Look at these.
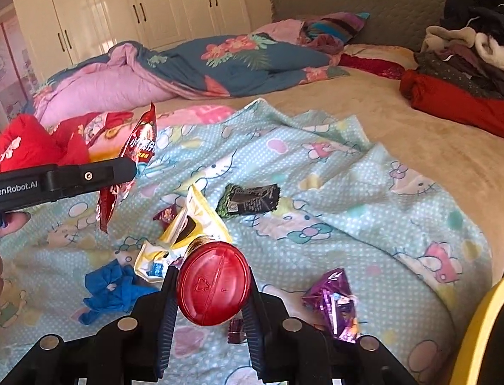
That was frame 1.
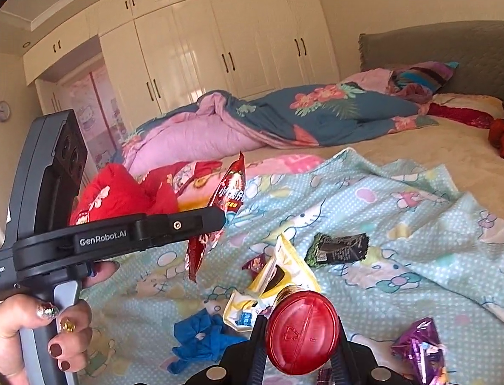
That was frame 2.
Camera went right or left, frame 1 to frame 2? left
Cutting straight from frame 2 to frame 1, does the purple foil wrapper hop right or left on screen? left
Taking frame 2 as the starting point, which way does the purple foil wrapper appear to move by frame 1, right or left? left
